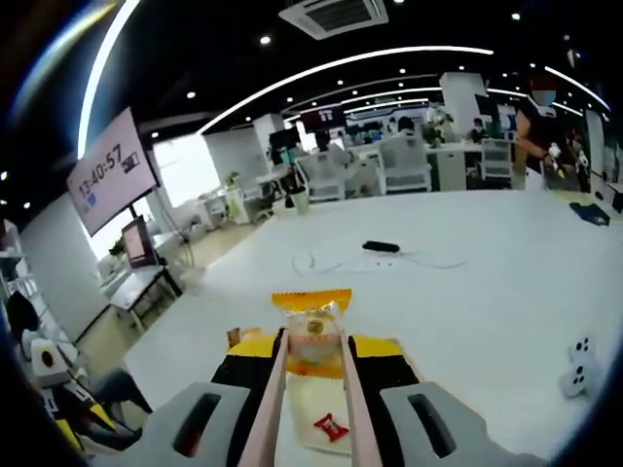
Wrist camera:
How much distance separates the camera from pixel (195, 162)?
4.38 meters
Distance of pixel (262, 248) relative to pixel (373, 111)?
6.30 meters
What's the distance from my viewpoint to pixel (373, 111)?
5.25 meters
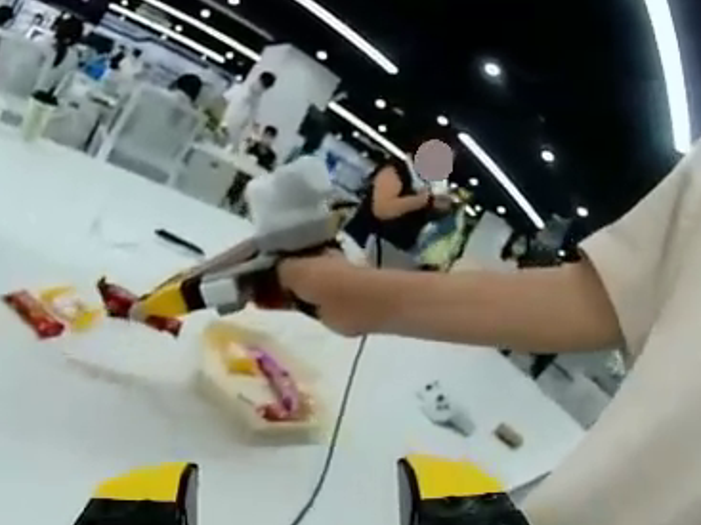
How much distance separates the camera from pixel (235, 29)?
5.17 meters
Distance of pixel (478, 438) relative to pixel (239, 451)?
0.60 meters
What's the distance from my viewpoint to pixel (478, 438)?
0.79 meters
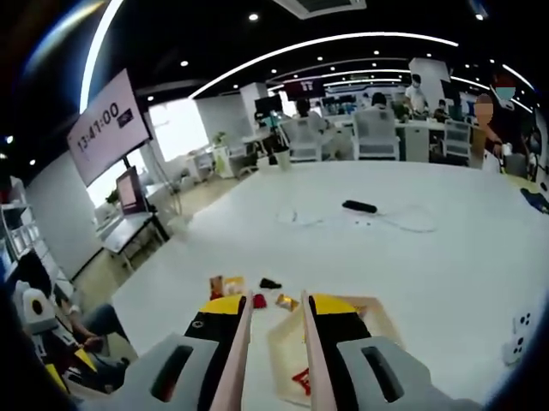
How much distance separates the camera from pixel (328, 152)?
2.09 meters
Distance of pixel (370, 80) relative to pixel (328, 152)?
5.01 meters
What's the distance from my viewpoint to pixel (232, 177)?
3.94 meters
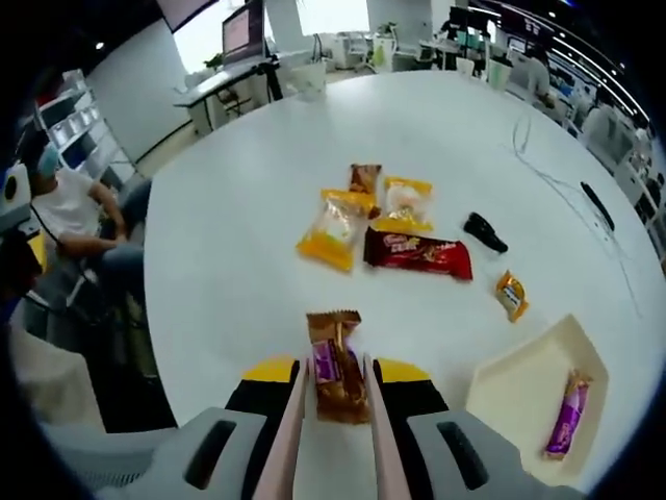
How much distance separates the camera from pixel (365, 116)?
0.32 meters
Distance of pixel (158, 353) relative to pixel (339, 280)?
0.21 meters
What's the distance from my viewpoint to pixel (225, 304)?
0.18 meters
